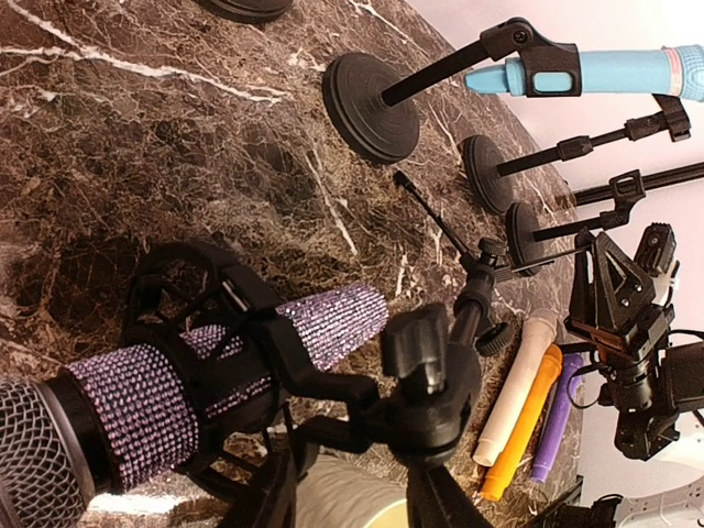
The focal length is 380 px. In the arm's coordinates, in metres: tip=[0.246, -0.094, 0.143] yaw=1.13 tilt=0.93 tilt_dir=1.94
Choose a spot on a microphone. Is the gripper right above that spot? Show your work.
Microphone: at (96, 429)
Spot straight below the gripper: (256, 431)
Error right in the picture ≈ -0.061 m
Error up in the picture ≈ 0.007 m
Picture right, in the arm's axes = (cos(yaw), sin(yaw)) = (cos(1.13), sin(1.13)) = (0.427, 0.904)
Picture up, in the arm's axes = (-sin(yaw), cos(yaw)) = (-0.904, 0.427)
Move = error right × picture right + error up × picture up = -0.061 × (0.427, 0.904) + 0.007 × (-0.904, 0.427) = (-0.032, -0.052) m
New position = tip + move = (0.246, -0.094) + (-0.032, -0.052) = (0.214, -0.146) m
Length of the move = √((-0.032)² + (-0.052)²) = 0.061 m
Lined up (within 0.02 m)? 0.061 ≥ 0.02, so no
